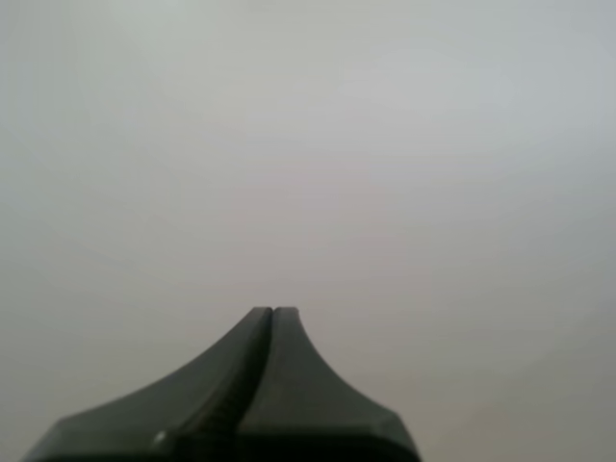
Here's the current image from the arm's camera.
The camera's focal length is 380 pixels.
pixel (218, 181) distance to camera (cm)	43.8
pixel (390, 127) distance to camera (cm)	45.0
pixel (55, 249) distance to camera (cm)	43.4
pixel (281, 137) distance to camera (cm)	44.1
pixel (56, 291) distance to camera (cm)	43.8
